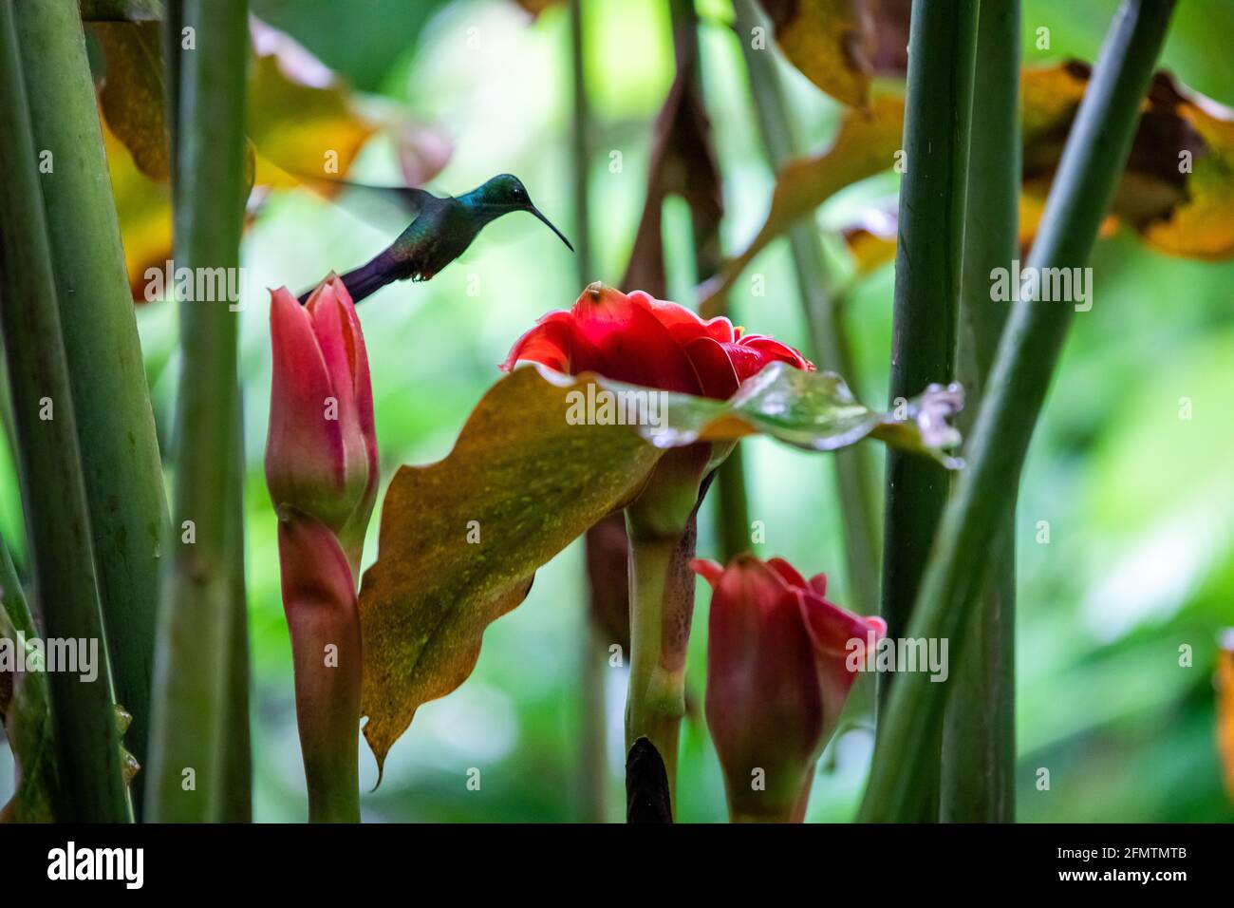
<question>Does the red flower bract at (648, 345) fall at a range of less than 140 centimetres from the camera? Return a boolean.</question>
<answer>true</answer>
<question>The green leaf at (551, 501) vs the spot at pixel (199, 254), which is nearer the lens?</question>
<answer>spot at pixel (199, 254)</answer>
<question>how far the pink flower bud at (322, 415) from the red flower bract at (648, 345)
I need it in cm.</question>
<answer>11</answer>
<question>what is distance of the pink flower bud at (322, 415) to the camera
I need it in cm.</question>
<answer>58</answer>
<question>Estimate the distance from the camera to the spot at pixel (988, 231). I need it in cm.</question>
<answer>69</answer>
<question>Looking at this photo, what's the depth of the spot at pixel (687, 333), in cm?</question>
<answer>60</answer>
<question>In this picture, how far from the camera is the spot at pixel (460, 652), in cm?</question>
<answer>61</answer>
